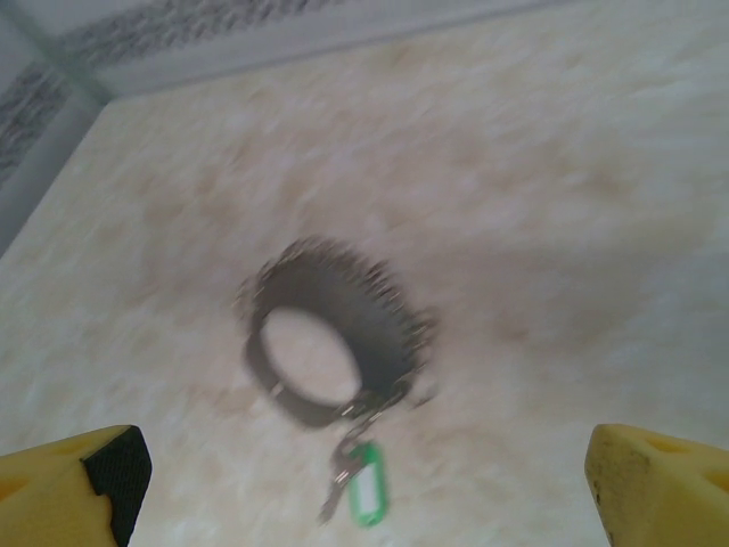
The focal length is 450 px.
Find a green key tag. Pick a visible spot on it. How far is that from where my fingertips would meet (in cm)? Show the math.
Where the fingertips would meet: pixel (367, 447), depth: about 9.3 cm
Green key tag: pixel (368, 489), depth: about 28.1 cm
Forward = object depth - fingertip depth = 28.1 - 9.3 = 18.8 cm
Right of the fingertips: about 0.2 cm
Down from the fingertips: about 9.8 cm
Distance = sqrt(forward^2 + right^2 + down^2) = sqrt(18.8^2 + 0.2^2 + 9.8^2) = 21.2 cm
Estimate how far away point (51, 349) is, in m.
0.487
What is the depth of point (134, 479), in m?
0.089
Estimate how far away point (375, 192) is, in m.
0.408
